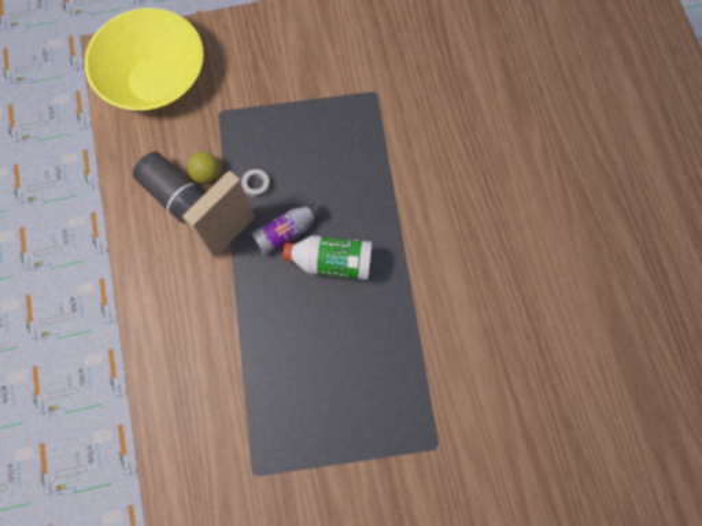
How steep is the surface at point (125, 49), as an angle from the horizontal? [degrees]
50°
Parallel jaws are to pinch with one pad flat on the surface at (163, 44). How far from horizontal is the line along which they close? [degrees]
41°
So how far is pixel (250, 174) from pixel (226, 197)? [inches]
6.5 in
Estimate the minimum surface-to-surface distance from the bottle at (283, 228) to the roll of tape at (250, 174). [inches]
2.4 in
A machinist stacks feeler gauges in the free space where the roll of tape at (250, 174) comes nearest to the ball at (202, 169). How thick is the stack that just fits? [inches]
1.7 in
